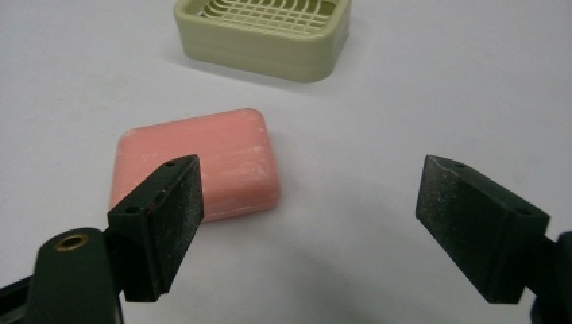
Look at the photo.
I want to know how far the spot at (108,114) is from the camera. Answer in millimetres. Approx. 198 millimetres
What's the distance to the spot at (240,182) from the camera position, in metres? Approx. 0.130 metres
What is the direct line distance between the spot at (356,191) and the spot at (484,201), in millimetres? Approx. 85 millimetres
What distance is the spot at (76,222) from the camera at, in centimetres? Approx. 15.3 centimetres
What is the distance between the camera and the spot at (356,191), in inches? Approx. 6.2 inches
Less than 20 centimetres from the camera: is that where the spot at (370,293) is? Yes
